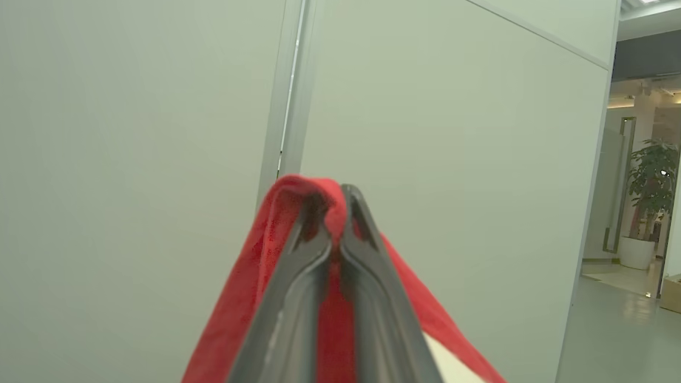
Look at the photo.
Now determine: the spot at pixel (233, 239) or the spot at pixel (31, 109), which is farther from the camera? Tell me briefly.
The more distant is the spot at pixel (233, 239).
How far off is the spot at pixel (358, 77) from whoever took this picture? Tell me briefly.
The depth is 57.3 cm.
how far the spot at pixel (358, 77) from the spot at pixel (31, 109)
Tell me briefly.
Around 42.9 cm, point to point.
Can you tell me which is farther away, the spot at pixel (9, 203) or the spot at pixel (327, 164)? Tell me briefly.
The farther one is the spot at pixel (327, 164).
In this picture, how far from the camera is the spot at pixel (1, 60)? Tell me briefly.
Around 34.1 cm.
